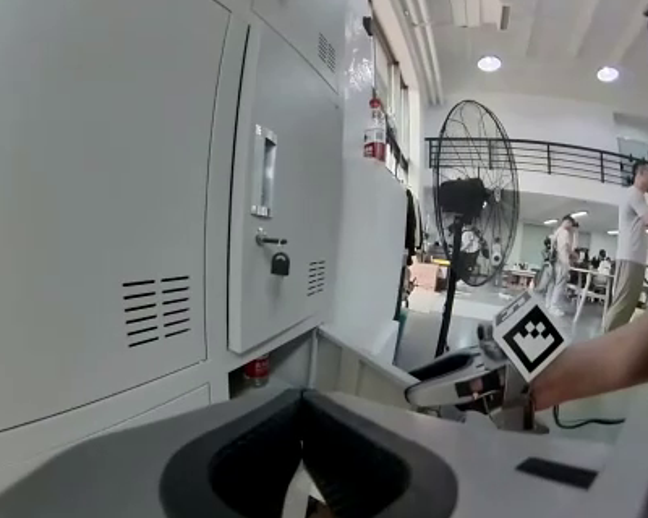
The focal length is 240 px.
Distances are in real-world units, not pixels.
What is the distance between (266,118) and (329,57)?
289mm

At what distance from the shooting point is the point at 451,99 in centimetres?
488.9

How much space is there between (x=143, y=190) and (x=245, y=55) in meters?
0.216

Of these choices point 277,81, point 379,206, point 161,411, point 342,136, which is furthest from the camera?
point 379,206

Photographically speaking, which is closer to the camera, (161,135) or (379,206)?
(161,135)

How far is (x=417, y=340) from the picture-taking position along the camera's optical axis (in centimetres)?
219.0

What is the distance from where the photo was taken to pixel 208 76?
0.208 m

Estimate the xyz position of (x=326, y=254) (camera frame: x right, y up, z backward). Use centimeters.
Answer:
(0.5, 0.8, -48.2)

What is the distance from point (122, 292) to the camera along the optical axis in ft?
0.528

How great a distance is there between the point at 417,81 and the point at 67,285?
20.021 ft

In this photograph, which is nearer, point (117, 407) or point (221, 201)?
point (117, 407)

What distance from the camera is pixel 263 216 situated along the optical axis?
0.943 ft

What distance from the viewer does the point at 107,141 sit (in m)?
0.138

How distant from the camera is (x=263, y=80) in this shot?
0.891 ft

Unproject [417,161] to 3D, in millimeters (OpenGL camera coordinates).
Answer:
(1990, 2079, -4966)

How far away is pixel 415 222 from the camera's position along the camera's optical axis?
8.354 feet

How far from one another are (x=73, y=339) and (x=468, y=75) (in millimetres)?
6824

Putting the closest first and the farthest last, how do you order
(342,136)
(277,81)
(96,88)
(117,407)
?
1. (96,88)
2. (117,407)
3. (277,81)
4. (342,136)

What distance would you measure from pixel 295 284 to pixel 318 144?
244 millimetres

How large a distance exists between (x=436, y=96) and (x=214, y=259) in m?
6.689

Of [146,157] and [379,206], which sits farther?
[379,206]

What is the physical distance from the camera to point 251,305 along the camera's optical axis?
0.284m

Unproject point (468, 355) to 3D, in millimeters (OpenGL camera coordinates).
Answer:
(194, -124, -290)
